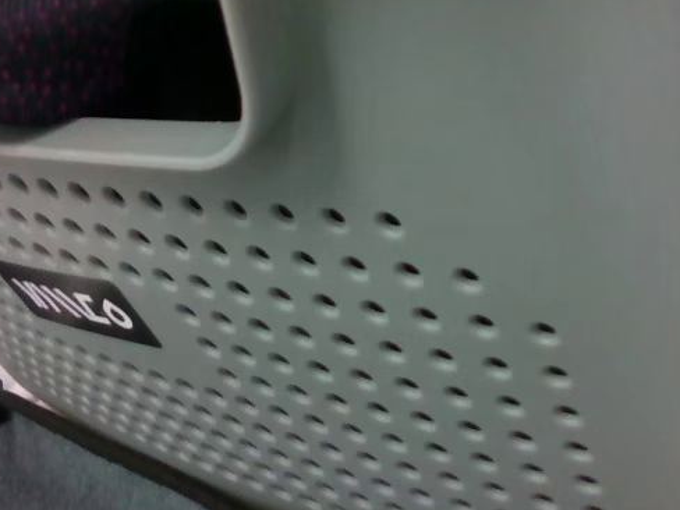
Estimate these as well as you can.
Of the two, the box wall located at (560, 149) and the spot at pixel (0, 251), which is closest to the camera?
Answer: The box wall located at (560, 149)
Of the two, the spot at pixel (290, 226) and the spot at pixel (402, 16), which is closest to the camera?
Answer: The spot at pixel (402, 16)
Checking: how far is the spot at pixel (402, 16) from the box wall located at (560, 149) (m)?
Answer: 0.026 meters
